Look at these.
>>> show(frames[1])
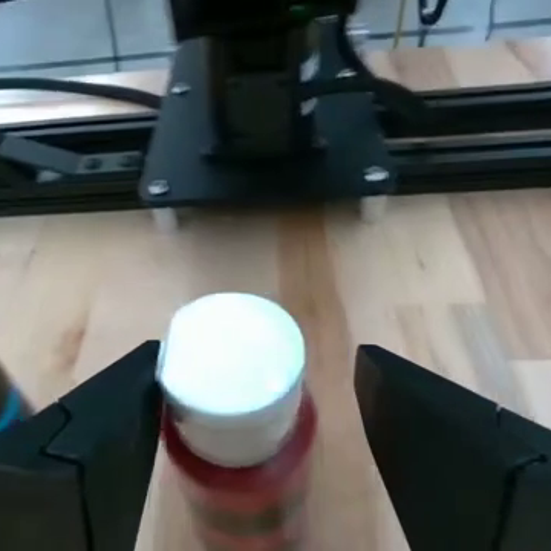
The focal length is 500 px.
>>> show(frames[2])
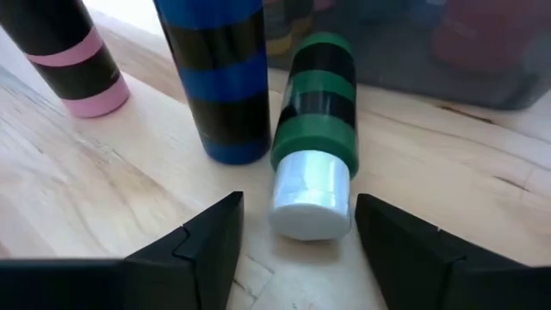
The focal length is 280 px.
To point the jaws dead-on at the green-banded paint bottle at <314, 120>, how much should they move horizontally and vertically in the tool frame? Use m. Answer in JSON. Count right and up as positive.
{"right_m": 0.003, "up_m": 0.032}
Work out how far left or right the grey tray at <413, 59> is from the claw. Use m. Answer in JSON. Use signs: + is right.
{"right_m": 0.059}
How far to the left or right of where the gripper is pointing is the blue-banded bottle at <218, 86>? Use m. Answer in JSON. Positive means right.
{"right_m": -0.030}
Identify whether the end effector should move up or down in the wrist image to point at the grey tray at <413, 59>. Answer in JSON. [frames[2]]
{"result": "up"}
